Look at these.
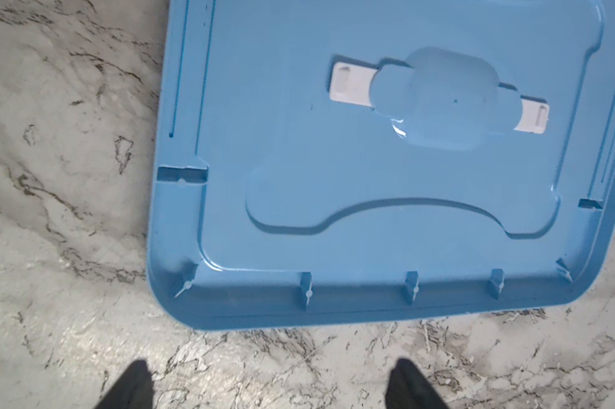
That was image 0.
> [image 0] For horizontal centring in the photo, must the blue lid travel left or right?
Left.
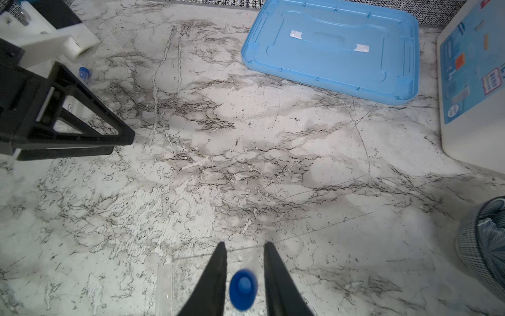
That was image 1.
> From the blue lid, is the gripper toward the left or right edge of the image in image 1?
Left.
